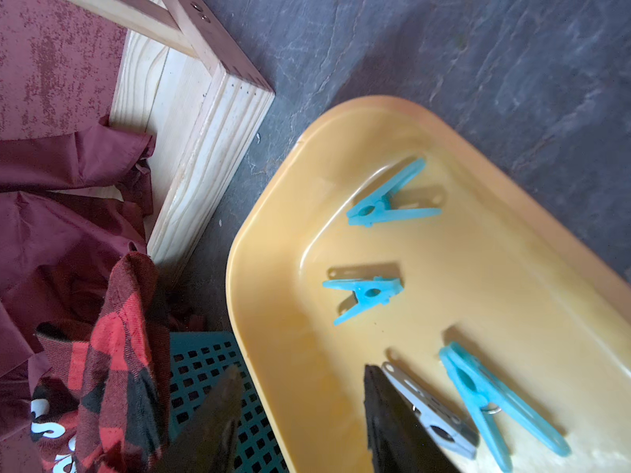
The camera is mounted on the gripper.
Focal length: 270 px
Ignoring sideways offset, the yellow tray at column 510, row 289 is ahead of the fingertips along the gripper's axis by 0.043 meters.
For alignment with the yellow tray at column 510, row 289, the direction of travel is right.
